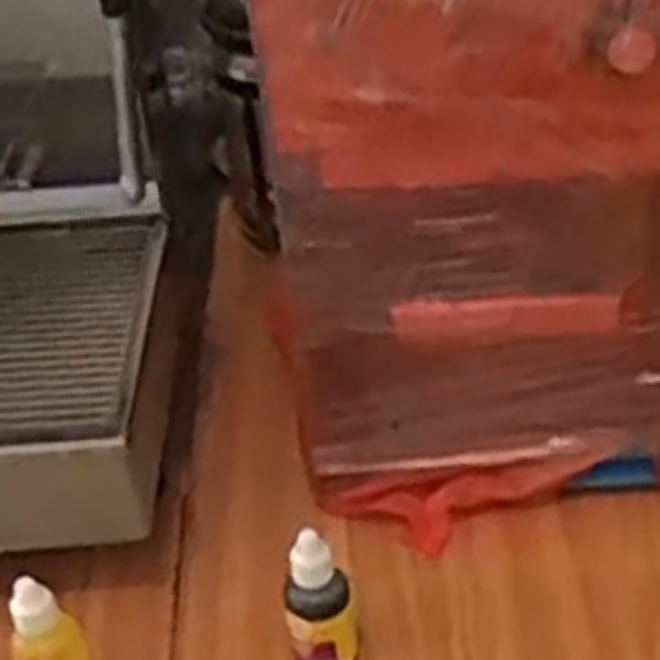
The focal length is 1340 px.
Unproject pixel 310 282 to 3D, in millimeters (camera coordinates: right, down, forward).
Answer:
(-9, -22, 634)

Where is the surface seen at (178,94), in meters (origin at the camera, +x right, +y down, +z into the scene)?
(-0.104, -0.163, 0.953)

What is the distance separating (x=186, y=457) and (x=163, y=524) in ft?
0.190

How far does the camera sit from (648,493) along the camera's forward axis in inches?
27.11

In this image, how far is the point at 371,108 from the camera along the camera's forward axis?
56.7 cm

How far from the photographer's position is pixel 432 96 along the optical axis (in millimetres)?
560

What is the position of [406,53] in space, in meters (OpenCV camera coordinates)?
(0.031, -0.112, 0.546)

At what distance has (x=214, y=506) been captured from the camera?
73.7cm

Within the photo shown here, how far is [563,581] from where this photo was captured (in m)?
0.658

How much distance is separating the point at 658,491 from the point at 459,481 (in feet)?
0.347

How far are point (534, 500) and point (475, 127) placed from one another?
21.6 centimetres

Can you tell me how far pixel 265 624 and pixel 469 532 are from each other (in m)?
0.113

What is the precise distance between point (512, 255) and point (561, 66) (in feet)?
0.344

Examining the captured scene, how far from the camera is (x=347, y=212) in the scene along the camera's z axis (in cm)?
60.7

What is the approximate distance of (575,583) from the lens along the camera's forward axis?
2.150ft

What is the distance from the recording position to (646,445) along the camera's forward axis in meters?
0.678

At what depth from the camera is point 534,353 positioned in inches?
25.85

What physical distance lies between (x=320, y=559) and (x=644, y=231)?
0.691 ft
